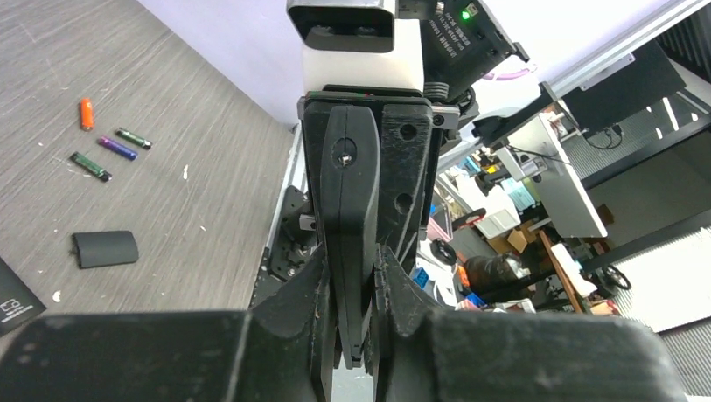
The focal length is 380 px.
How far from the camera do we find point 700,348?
2.95 m

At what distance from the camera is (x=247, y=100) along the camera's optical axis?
0.75 m

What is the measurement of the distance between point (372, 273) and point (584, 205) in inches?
38.44

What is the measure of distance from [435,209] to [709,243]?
364.5cm

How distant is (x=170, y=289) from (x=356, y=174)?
16.03 inches

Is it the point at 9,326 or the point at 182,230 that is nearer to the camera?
the point at 9,326

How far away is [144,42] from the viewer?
24.06 inches

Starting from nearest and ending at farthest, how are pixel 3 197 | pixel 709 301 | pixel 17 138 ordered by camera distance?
pixel 3 197
pixel 17 138
pixel 709 301

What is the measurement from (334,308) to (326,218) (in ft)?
0.13

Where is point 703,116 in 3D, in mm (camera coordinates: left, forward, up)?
(-3463, 3698, 839)

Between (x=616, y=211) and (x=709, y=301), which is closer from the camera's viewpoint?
(x=709, y=301)

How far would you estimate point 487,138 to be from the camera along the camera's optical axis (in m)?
0.53

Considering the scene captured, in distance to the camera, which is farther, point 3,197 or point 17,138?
point 17,138

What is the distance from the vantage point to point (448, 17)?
0.22m

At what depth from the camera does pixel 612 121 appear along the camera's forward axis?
0.88 meters

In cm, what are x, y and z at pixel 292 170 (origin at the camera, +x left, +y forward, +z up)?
(12.3, 74.0, 5.9)

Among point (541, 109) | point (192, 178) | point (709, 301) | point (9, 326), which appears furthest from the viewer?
point (709, 301)

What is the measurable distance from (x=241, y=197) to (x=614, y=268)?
3.80m

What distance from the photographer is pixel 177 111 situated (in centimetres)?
58.5

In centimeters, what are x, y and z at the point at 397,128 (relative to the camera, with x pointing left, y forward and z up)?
(-1.9, 16.8, 3.3)

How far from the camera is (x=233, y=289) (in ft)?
1.61

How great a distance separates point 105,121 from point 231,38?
0.32 m

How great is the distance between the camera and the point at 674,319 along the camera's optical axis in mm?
3121
